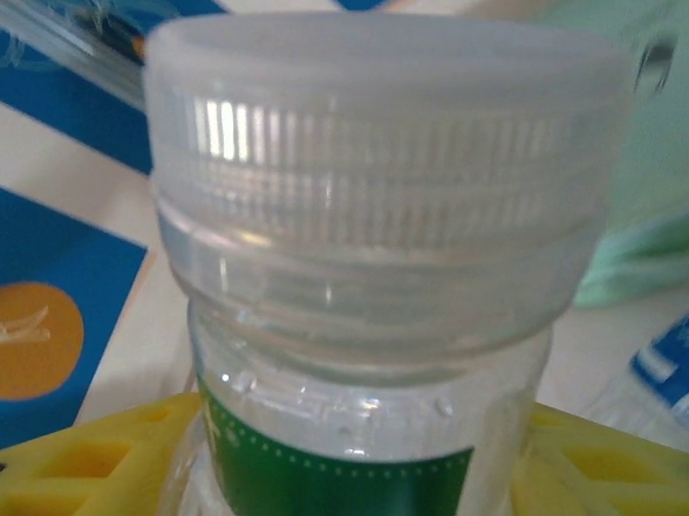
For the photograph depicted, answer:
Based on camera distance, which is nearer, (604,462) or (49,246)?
(604,462)

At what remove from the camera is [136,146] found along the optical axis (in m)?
0.740

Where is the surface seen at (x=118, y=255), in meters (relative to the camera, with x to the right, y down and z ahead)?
(-0.354, -0.004, 0.719)

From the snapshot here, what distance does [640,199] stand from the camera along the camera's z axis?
0.244 metres

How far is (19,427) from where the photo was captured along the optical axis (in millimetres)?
624

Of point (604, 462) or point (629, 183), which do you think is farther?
point (629, 183)

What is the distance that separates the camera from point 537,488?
0.070 m

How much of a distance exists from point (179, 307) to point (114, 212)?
187 millimetres

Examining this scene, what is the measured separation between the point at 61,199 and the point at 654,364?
28.83 inches

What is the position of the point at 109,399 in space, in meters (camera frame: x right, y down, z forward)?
(-0.359, 0.217, 0.701)

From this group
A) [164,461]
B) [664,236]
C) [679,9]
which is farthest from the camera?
[679,9]

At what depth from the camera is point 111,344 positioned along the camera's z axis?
0.706 metres

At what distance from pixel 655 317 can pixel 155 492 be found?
1.060 feet

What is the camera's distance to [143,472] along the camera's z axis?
63 mm

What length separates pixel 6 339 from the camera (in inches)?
24.34

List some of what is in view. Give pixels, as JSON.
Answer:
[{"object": "green-labelled bottle", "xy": [381, 265]}]

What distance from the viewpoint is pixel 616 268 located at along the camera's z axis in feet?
0.877

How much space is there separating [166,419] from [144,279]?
723mm
